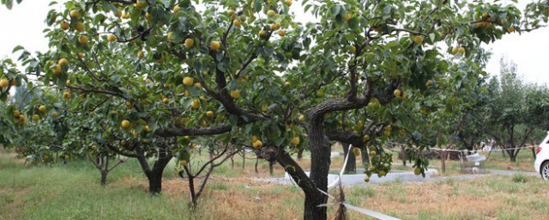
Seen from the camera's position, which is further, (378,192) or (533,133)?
(533,133)

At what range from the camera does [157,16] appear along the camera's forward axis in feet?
7.72

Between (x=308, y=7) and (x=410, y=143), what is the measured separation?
2.07 metres

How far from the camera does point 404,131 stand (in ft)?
12.4

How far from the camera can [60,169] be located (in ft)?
46.3

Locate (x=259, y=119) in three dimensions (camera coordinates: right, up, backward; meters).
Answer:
(-0.11, -0.07, -3.16)

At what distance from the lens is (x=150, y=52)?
10.6 feet

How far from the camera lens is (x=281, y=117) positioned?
3.21 meters

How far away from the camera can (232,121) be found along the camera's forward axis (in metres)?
3.06

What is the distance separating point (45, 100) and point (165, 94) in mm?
840

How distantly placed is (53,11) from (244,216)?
158 inches

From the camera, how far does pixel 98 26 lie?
2.97 meters

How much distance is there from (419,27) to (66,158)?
306 inches

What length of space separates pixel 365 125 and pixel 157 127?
2.18 meters

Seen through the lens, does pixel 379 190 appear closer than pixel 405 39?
No

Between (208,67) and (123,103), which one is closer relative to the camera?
(208,67)

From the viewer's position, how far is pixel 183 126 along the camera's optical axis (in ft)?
11.6

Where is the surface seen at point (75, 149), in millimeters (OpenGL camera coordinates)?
(-3470, -682, -7848)

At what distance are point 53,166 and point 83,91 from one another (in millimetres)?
14170

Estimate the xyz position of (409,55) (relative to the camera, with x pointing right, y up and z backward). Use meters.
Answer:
(0.83, 0.33, -2.75)

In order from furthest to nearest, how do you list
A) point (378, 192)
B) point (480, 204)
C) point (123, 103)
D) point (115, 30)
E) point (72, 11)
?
point (378, 192) → point (480, 204) → point (123, 103) → point (115, 30) → point (72, 11)

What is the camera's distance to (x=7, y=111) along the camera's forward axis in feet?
9.81

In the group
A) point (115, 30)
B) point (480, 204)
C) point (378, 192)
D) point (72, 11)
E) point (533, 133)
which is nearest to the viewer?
point (72, 11)
